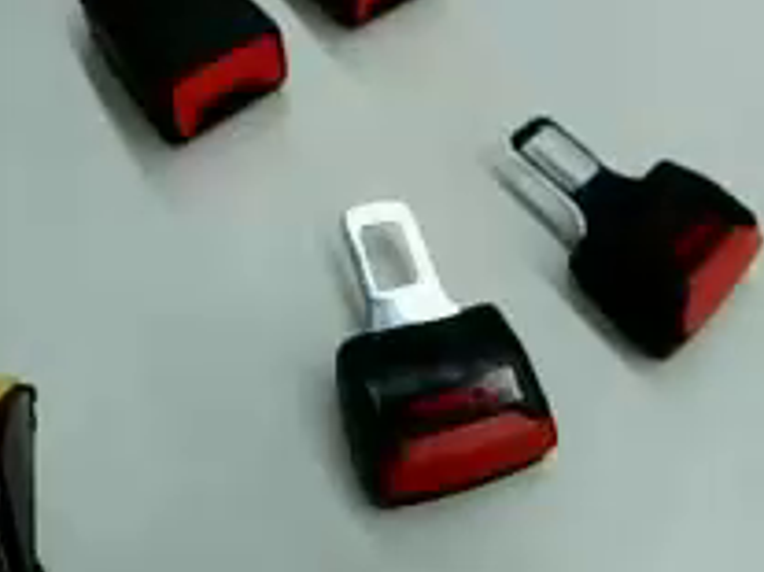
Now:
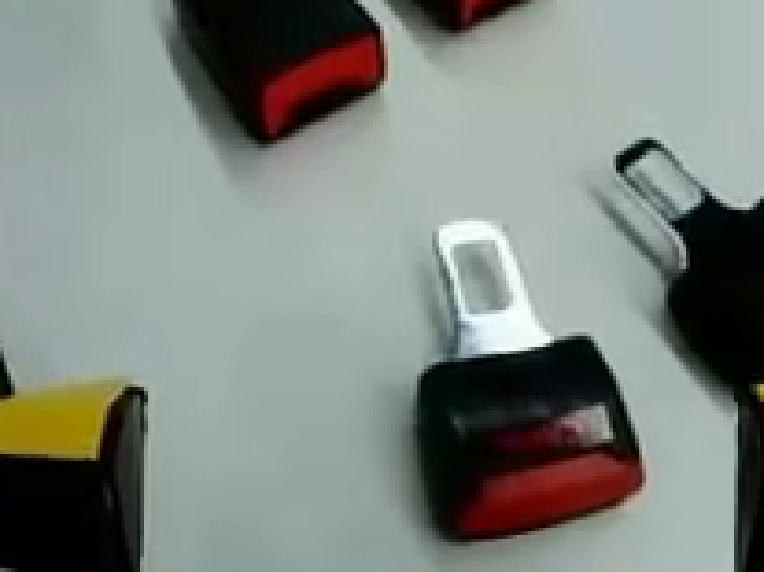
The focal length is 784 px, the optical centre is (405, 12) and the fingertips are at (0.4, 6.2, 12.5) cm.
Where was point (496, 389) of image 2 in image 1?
[408, 358]
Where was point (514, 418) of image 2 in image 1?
[427, 384]
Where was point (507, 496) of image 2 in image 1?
[426, 459]
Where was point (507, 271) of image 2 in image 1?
[414, 247]
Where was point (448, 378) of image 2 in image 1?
[363, 350]
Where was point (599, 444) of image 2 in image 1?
[510, 404]
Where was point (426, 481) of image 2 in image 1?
[349, 450]
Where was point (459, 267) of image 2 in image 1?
[368, 247]
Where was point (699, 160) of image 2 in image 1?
[592, 134]
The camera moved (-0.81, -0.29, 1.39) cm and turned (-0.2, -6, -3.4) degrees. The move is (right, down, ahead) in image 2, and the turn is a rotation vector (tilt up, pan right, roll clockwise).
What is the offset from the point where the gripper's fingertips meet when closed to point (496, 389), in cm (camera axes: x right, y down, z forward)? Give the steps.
Match in image 1: (408, 358)
Lens distortion: too large to triangulate
Estimated depth ≈ 18.4 cm
Right of the camera ≈ 2.3 cm
Down from the camera ≈ 9.7 cm
Offset = (right, down, depth) - fingertips = (2.3, 9.7, 18.4) - (0.4, 6.2, 12.5) = (1.9, 3.5, 5.9) cm
Would closing now pinch that exact spot? no
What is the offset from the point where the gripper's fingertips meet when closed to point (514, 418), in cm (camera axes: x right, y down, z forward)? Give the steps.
Match in image 1: (427, 384)
Lens distortion: too large to triangulate
Estimated depth ≈ 17.7 cm
Right of the camera ≈ 2.7 cm
Down from the camera ≈ 10.2 cm
Offset = (right, down, depth) - fingertips = (2.7, 10.2, 17.7) - (0.4, 6.2, 12.5) = (2.3, 4.0, 5.2) cm
Would closing now pinch that exact spot? no
